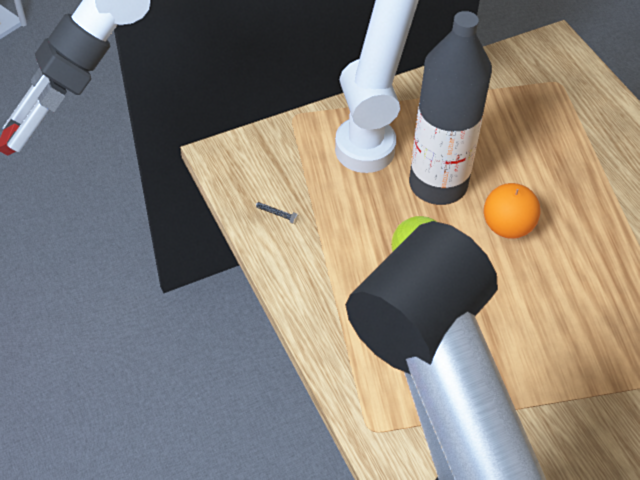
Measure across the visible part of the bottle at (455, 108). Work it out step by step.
True span ≈ 8.5 cm
Edges: (419, 101), (482, 114)
Span in pixels = √((482 − 419)² + (114 − 101)²) = 64 px
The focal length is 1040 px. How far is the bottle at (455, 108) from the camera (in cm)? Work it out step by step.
Distance from the camera = focal length × true span ÷ span in pixels = 1040 × 8.5 ÷ 64 = 138.1 cm
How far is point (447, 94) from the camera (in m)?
1.332
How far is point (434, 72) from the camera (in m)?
1.328
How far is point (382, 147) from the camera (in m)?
1.526
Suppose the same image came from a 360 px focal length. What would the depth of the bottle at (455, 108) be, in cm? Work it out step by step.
Distance from the camera = focal length × true span ÷ span in pixels = 360 × 8.5 ÷ 64 = 47.8 cm
